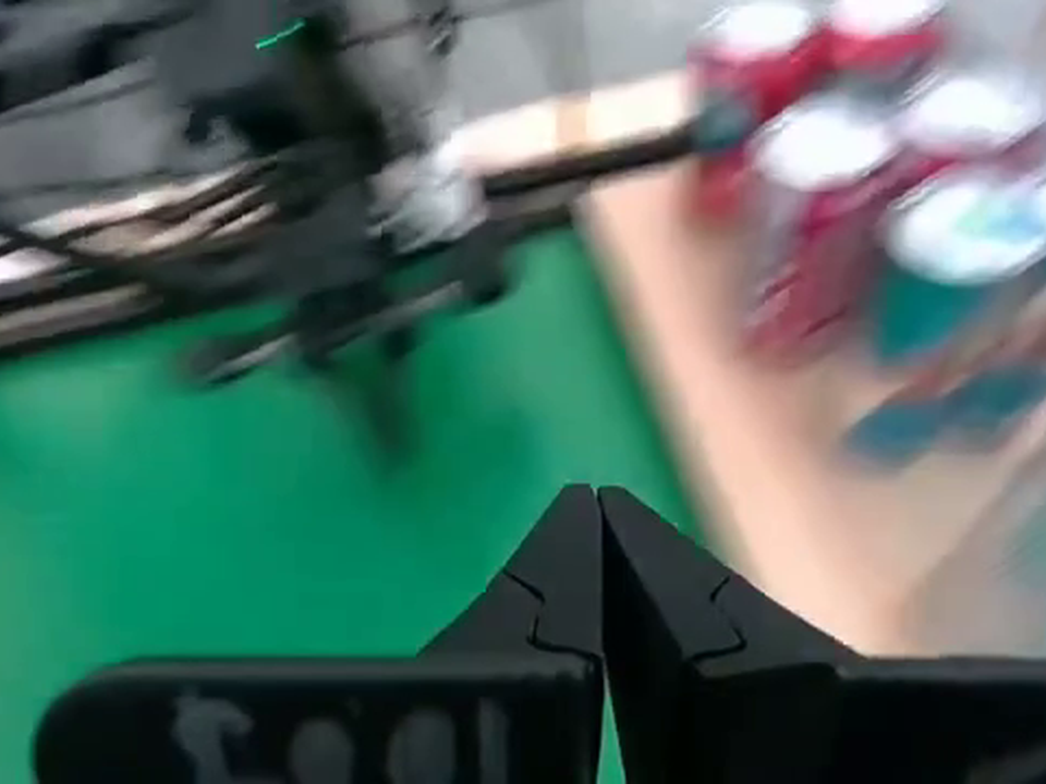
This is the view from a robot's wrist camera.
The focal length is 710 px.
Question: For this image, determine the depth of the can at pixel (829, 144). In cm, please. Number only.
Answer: 31

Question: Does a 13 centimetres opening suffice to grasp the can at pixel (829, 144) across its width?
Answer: yes

